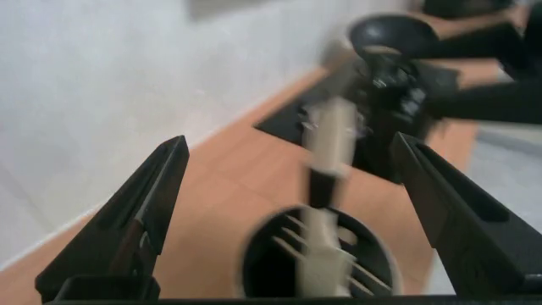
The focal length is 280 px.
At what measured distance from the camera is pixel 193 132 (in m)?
0.665

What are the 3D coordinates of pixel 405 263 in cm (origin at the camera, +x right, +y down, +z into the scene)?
(21.5, 17.1, 43.0)

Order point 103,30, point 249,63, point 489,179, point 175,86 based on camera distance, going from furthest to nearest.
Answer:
1. point 489,179
2. point 249,63
3. point 175,86
4. point 103,30

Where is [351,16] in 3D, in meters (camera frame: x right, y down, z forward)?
(0.332, -0.574, 1.114)

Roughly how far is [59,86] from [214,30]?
12.85 inches

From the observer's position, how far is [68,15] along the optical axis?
38.8 cm

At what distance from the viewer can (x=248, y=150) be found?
0.670m

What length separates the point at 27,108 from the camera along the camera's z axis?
390mm

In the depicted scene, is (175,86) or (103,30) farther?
(175,86)

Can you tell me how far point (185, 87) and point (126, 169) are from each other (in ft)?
0.691

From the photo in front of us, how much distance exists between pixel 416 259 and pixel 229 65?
57.2cm

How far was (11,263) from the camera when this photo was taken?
0.443 m

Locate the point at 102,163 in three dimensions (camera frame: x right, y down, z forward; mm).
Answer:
(-316, 14, 511)

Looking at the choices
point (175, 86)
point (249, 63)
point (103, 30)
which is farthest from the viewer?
point (249, 63)

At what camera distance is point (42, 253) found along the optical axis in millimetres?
455

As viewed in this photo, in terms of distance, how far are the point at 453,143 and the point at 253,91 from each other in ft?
1.795

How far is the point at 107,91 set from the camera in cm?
47.1

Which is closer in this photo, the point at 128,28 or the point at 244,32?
the point at 128,28

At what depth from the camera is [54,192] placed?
46.2cm

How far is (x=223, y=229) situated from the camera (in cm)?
48.6

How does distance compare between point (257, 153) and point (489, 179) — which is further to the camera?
point (489, 179)

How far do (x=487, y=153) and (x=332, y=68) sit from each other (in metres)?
1.432

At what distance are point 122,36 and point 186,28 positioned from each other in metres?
0.134
